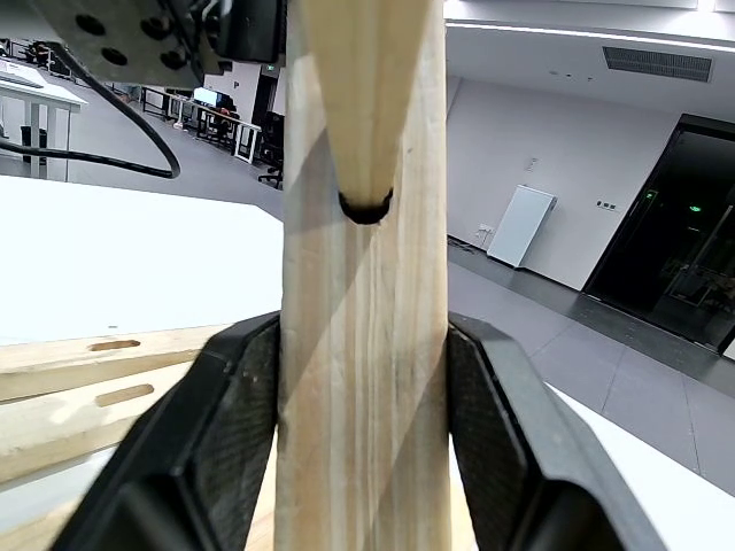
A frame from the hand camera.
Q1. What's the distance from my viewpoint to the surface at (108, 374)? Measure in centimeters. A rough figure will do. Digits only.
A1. 22

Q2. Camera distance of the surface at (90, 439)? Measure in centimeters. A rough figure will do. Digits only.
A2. 18

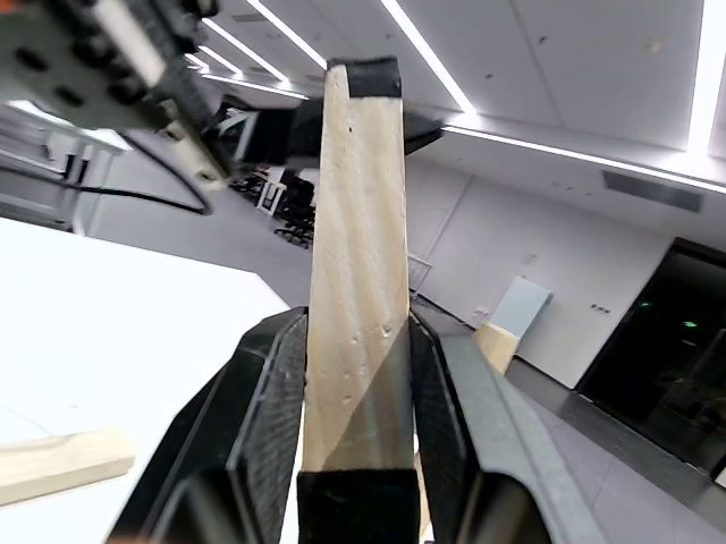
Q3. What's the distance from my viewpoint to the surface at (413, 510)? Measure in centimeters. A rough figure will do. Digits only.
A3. 8

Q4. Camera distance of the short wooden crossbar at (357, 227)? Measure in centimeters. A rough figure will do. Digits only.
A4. 10

